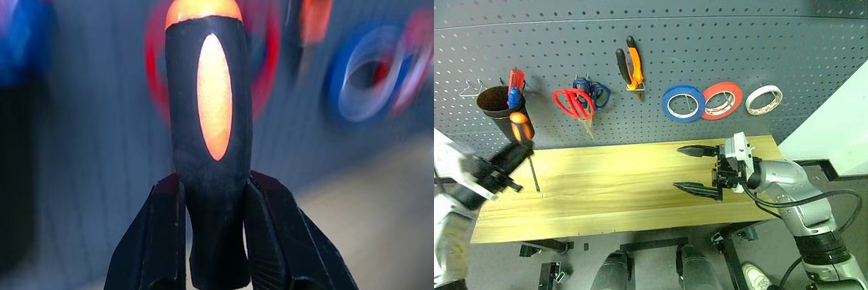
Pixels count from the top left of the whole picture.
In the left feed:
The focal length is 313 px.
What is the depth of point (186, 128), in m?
0.091
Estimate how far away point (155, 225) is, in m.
0.072
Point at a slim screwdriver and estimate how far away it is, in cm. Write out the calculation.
Position in the image: (212, 122)
Opposite edges: (175, 168), (249, 162)
Size in the image = √((249 − 175)² + (168 − 162)²) = 74 px
Physical size ≈ 2.2 cm
Depth = focal length × physical size / size in the image = 313 × 2.2 / 74 = 9.3 cm
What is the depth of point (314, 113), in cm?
42.3
